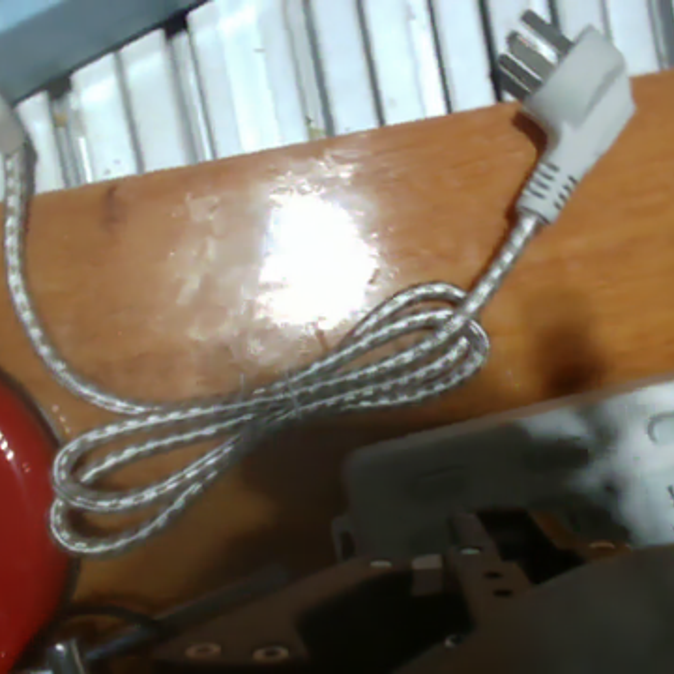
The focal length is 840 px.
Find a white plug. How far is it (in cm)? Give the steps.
Position in the image: (562, 75)
Endpoints: (531, 118), (633, 103)
Size in pixels = √((633 - 531)² + (118 - 103)²) = 103 px
Real size ≈ 3.5 cm
Depth = focal length × real size / size in pixels = 840 × 3.5 / 103 = 28.5 cm
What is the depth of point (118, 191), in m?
0.31
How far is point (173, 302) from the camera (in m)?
0.31
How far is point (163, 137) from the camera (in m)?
0.31
